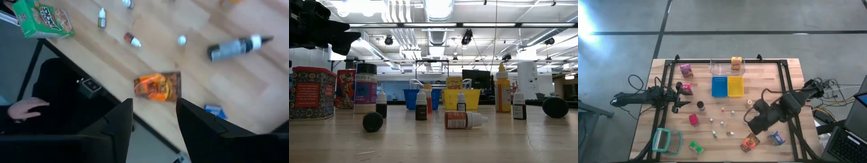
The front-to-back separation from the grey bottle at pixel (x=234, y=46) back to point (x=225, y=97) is 5.8 cm.
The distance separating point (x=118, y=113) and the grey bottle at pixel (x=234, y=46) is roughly 30.9 cm.
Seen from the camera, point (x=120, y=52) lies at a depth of 40.6 cm.
